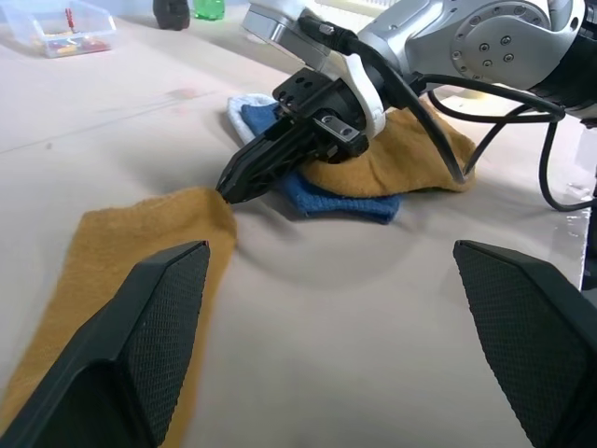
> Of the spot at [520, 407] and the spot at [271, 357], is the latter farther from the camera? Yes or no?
yes
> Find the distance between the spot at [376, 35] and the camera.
22.2 centimeters
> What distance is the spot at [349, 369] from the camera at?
16.5 centimeters
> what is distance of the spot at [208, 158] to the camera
29.6 centimeters
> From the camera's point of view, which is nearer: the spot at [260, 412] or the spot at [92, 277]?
the spot at [260, 412]
